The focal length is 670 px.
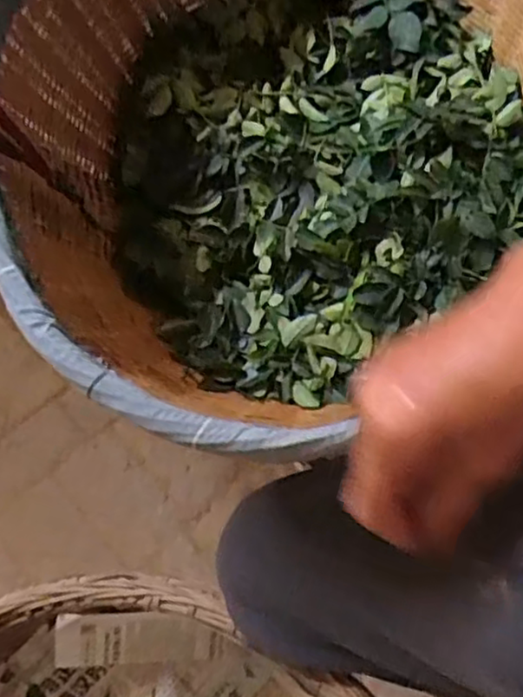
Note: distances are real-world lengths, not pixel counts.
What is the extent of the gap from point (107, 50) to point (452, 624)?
0.520 meters

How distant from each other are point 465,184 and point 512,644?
315mm

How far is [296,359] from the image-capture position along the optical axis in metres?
0.505

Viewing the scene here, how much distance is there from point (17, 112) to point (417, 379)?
0.401 m

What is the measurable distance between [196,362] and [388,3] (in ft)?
1.123

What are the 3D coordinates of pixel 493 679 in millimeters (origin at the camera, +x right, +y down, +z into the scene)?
(147, 207, 407)

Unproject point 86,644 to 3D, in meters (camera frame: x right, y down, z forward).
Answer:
(-0.128, 0.225, 0.538)

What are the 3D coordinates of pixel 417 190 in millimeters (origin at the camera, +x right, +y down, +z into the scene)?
(119, -119, 488)

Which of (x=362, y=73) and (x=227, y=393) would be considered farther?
(x=362, y=73)

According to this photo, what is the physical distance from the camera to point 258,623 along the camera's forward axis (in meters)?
0.505

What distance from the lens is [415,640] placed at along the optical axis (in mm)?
429

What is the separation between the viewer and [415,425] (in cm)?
26.1

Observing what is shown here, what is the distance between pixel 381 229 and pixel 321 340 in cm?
9.5

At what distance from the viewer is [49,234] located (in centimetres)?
51.6

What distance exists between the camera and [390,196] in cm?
49.7

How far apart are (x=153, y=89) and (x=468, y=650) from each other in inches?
19.58

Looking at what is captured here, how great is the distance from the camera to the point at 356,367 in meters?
0.492

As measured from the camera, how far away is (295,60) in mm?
598

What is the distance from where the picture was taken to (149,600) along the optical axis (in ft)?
1.847
